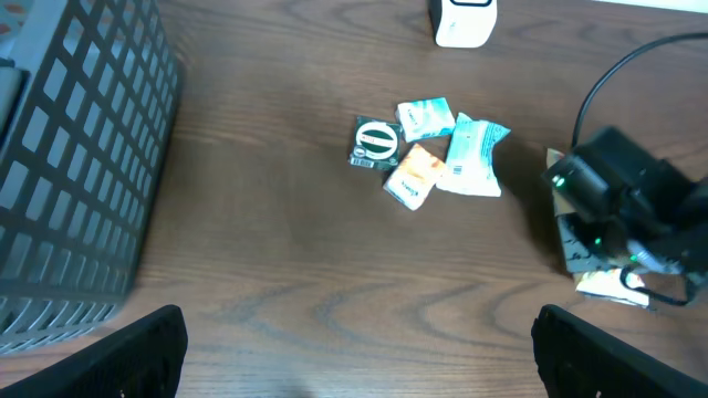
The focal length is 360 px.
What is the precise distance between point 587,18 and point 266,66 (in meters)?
0.593

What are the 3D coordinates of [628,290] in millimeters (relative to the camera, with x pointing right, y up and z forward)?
(340, -113, 445)

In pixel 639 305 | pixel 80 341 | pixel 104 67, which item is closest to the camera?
pixel 104 67

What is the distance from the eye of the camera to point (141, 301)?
0.397 meters

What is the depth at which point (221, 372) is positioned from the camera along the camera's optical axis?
385 mm

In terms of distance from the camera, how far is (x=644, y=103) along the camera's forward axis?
1.982ft

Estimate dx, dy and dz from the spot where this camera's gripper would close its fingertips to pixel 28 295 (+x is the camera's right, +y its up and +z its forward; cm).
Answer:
(-20.3, -2.6, 12.5)

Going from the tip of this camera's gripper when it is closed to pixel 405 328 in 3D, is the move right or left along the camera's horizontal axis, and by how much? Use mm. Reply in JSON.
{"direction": "right", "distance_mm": 58}

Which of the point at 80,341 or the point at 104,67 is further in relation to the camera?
the point at 80,341

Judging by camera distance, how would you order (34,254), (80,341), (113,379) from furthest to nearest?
(80,341) > (34,254) > (113,379)

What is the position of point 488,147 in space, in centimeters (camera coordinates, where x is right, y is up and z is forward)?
(17.6, 7.0, 48.1)

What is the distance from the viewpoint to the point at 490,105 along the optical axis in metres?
0.555

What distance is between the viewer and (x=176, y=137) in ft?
1.534

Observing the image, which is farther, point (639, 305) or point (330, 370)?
point (639, 305)

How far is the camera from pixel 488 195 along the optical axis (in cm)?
47.8

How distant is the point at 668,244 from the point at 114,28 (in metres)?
0.459

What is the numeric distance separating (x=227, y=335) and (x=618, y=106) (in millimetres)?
686

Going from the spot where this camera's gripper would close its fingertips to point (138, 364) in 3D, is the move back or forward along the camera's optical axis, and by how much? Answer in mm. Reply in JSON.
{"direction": "back", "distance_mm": 19}

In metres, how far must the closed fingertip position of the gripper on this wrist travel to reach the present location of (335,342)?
0.342

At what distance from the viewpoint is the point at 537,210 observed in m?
0.504

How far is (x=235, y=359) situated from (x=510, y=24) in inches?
26.28

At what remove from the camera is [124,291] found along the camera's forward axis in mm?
363

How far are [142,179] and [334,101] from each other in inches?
10.65

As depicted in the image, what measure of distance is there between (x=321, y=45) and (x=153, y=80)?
265 mm

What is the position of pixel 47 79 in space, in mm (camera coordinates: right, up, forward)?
(-185, 72, 212)

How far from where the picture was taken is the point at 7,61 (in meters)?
0.199

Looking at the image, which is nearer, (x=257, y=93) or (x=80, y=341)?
(x=80, y=341)
